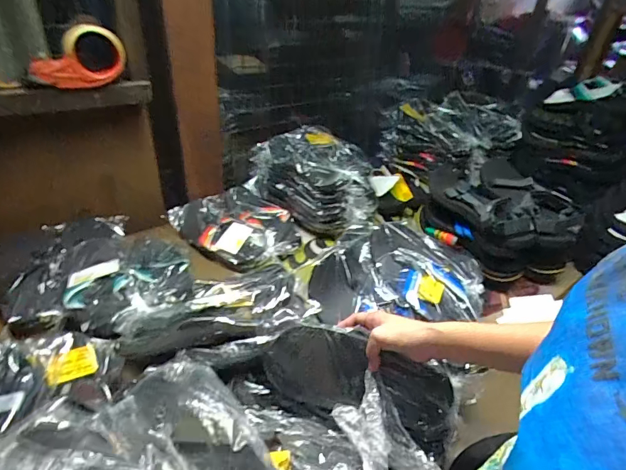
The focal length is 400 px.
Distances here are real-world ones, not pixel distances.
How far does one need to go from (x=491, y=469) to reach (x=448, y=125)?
3.610ft

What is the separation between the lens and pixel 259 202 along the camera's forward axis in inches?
41.01

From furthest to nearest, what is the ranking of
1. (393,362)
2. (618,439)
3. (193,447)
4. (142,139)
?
(142,139) → (393,362) → (193,447) → (618,439)

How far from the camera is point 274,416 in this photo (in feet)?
1.795

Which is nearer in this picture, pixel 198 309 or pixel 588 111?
pixel 198 309

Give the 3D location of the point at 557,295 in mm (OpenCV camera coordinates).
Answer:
(539, 133, 883)

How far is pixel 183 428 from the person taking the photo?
0.475m

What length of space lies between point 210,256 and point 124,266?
0.577 ft

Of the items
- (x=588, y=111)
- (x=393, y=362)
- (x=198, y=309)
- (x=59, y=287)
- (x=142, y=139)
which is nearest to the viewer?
(x=393, y=362)

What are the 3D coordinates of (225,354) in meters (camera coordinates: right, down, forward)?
(-0.121, 0.167, 0.564)

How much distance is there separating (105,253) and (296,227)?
42.4cm

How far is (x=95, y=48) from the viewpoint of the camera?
753 mm

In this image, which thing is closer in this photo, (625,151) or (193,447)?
(193,447)

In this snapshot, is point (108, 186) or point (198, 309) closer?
point (198, 309)

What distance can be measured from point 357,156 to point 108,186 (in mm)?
605

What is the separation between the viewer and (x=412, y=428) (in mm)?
528

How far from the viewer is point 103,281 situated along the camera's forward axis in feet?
2.462

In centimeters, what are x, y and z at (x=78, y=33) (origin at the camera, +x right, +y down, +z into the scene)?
(-41.3, -35.4, 71.3)

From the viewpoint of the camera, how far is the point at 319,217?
3.164 ft

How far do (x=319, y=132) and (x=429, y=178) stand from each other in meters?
0.361

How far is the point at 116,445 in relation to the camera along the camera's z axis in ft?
1.524

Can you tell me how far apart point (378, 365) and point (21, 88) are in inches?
29.51

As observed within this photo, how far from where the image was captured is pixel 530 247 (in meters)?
0.840
